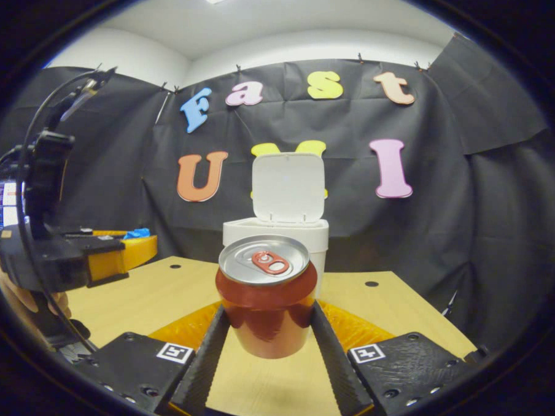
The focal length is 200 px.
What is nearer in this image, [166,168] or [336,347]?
[336,347]

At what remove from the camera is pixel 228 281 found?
9.3 centimetres

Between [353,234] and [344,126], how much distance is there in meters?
0.57

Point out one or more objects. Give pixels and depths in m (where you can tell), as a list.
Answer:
- bench (394, 308): 0.431 m
- cable (37, 110)
- pop can (266, 294): 0.086 m
- garbage bin (247, 232)

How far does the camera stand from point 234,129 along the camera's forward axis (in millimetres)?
972

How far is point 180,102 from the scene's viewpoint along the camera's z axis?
1.07 m

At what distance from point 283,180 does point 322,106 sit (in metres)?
0.64

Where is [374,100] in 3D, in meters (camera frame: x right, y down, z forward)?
(0.500, -0.631, 0.769)

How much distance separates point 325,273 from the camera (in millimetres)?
792

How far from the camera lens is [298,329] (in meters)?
0.10

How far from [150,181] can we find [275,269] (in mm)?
1214

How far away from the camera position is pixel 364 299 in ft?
1.71

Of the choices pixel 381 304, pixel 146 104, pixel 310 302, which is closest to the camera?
pixel 310 302

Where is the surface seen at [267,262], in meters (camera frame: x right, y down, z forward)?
(-0.005, 0.033, 0.100)

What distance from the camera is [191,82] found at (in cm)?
112.4

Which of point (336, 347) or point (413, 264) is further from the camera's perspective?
point (413, 264)

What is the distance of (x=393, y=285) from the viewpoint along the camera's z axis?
589 mm

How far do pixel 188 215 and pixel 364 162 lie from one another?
36.03 inches
